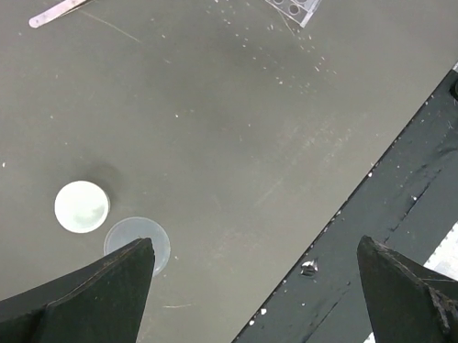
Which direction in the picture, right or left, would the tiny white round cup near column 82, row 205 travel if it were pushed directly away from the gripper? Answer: Left
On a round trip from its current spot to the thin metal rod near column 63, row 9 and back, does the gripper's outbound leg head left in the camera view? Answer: Yes
